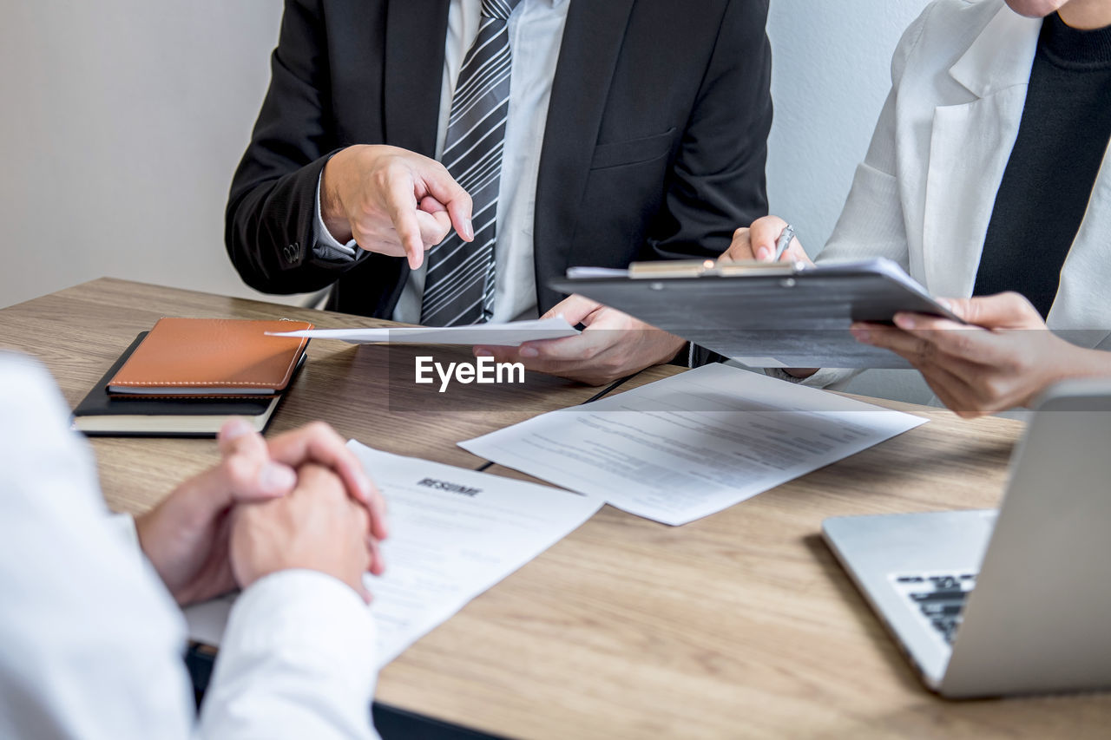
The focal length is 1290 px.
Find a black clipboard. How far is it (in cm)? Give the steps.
Location: (762, 304)
Opposite edges: (552, 284), (963, 321)
Size in pixels = √((963 − 552)² + (321 − 284)²) = 413 px
Actual size ≈ 27.1 cm
Distance = focal length × actual size / size in pixels = 1290 × 27.1 / 413 = 84.6 cm
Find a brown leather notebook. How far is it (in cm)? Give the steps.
Location: (213, 359)
Opposite edges: (112, 376), (304, 348)
Size in pixels = √((304 − 112)² + (376 − 348)²) = 194 px
Actual size ≈ 15.9 cm
Distance = focal length × actual size / size in pixels = 1290 × 15.9 / 194 = 105.7 cm
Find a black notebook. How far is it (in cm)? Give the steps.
Location: (165, 411)
Opposite edges: (74, 411), (273, 411)
Size in pixels = 273 − 74 = 199 px
Actual size ≈ 15.3 cm
Distance = focal length × actual size / size in pixels = 1290 × 15.3 / 199 = 99.2 cm
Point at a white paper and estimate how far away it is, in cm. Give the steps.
Location: (690, 442)
Opposite edges: (463, 448), (923, 422)
Size in pixels = √((923 − 463)² + (448 − 422)²) = 461 px
Actual size ≈ 35.8 cm
Distance = focal length × actual size / size in pixels = 1290 × 35.8 / 461 = 100.2 cm
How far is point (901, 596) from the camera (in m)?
0.783
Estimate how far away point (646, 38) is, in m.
1.366
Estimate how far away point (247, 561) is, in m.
0.741
